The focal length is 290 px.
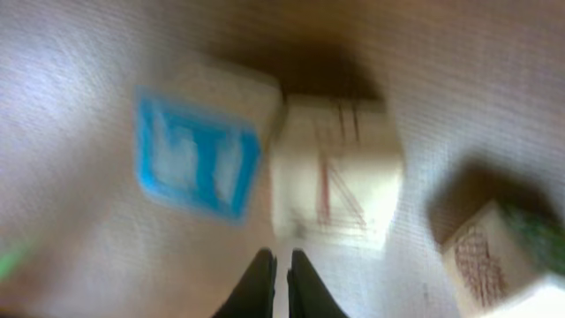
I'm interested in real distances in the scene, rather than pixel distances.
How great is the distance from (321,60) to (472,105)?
0.148 ft

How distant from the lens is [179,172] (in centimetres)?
7.4

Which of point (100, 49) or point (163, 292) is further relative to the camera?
point (163, 292)

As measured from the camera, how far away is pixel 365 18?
75mm

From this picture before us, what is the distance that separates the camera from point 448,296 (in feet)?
0.415

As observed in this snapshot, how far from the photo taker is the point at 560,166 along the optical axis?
0.283 feet

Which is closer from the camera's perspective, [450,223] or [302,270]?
[302,270]

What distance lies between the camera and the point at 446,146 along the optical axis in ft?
0.292

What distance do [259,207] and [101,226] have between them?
8.8 cm

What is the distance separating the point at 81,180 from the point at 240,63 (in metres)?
0.097

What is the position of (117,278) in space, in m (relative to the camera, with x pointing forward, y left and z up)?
(0.171, 0.098, -0.073)

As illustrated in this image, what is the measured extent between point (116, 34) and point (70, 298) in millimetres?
200

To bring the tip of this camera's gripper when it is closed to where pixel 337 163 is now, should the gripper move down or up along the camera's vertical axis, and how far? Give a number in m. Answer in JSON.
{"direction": "up", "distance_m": 0.033}

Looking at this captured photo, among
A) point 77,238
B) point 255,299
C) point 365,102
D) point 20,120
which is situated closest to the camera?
point 255,299

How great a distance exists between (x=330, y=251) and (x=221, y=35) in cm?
9.5

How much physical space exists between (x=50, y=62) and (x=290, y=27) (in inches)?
3.35

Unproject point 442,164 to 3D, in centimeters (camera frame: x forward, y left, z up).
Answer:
(9.3, -5.3, -0.2)

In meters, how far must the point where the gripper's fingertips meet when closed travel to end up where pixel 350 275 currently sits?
0.052

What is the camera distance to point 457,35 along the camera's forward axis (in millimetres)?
73

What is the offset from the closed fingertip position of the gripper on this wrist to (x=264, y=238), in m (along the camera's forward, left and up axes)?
(0.033, 0.007, -0.001)

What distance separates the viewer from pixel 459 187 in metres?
0.096

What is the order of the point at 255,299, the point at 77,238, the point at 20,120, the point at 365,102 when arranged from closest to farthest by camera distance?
1. the point at 255,299
2. the point at 365,102
3. the point at 20,120
4. the point at 77,238

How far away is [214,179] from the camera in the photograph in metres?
0.073

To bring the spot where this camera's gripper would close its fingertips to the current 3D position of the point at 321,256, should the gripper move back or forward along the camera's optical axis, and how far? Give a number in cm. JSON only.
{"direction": "forward", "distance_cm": 3.3}

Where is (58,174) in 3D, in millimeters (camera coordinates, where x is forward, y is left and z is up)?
(130, 101, -8)

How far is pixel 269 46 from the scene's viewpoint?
83 mm

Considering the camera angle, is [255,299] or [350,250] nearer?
[255,299]
